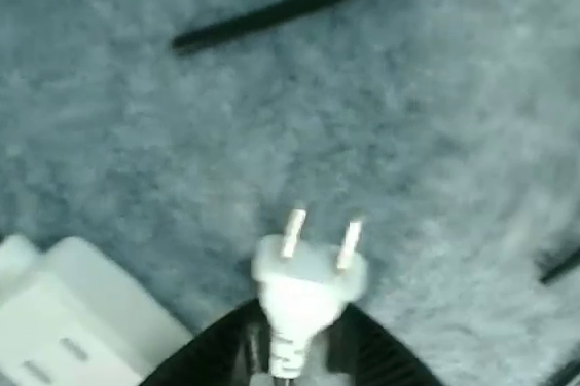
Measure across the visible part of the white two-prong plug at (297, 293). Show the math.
True span: about 2.4 cm
Opposite edges: (259, 298), (365, 285)
Span in the image = sqrt((365 - 259)^2 + (298 - 285)^2) = 107 px
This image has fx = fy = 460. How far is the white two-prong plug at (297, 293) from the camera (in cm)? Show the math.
Distance = focal length * true span / span in the image = 460 * 2.4 / 107 = 10.3 cm
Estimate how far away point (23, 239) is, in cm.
10.1
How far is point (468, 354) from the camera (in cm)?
12.2
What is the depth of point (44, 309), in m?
0.094
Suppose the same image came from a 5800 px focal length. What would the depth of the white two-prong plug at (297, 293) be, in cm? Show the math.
Distance = focal length * true span / span in the image = 5800 * 2.4 / 107 = 130.1 cm
